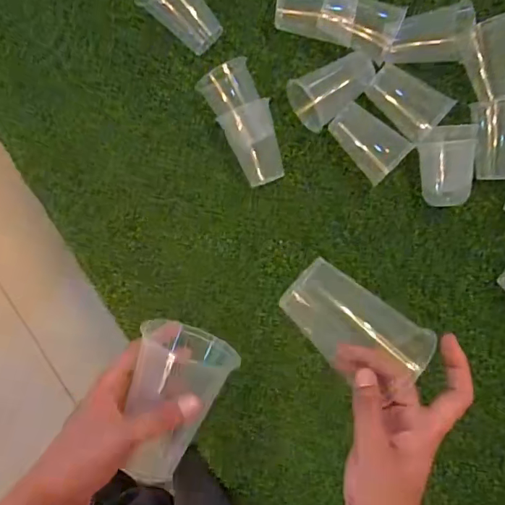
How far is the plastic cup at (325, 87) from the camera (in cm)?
70.3
